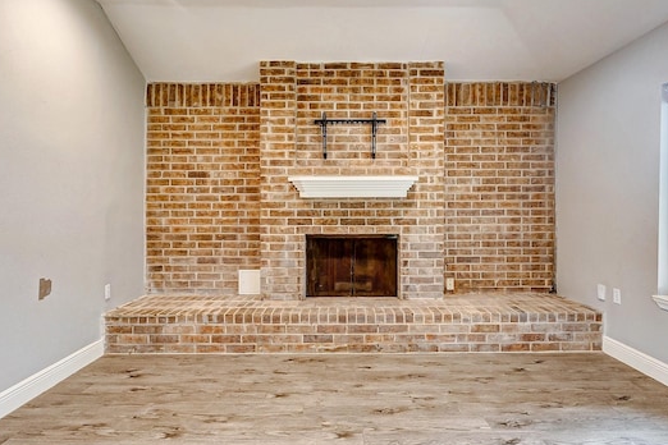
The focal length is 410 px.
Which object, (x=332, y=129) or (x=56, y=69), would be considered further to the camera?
(x=332, y=129)

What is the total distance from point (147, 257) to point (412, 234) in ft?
7.74

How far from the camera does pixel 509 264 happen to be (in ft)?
12.1

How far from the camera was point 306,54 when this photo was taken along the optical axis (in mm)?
3354

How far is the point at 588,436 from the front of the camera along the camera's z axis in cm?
182

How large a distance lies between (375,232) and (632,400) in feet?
6.71

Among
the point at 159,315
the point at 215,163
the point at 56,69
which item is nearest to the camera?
the point at 56,69

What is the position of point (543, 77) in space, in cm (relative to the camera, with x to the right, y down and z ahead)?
(185, -128, 354)

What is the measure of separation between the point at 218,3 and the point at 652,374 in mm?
3716

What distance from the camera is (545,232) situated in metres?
3.69

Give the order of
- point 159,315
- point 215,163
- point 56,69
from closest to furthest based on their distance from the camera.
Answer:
point 56,69 → point 159,315 → point 215,163

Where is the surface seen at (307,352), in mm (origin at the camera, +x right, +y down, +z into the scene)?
(-186, 957, 3053)

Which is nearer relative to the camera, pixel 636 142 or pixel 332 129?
pixel 636 142

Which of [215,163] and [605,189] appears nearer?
[605,189]

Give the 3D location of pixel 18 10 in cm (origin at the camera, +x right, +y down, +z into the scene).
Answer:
(-165, -111, 226)

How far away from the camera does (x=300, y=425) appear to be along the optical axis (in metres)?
2.00

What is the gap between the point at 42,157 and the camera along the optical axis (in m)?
2.44

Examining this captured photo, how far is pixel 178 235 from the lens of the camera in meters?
3.79

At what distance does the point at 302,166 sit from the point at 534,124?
2151 millimetres

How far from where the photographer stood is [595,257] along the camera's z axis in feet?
10.1

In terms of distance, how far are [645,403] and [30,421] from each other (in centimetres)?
316

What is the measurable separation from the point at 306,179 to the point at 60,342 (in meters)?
1.90

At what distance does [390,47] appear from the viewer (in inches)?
128
